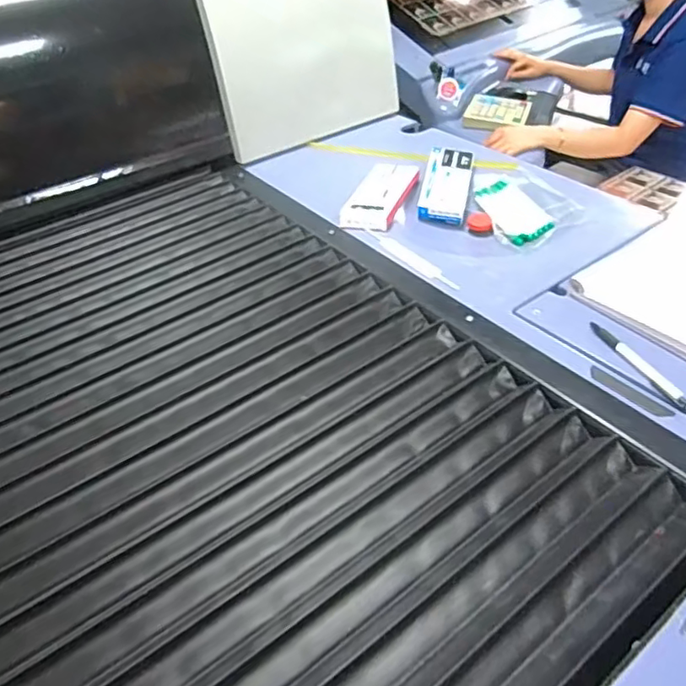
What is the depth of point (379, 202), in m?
0.920
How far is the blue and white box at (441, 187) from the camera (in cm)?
96.0
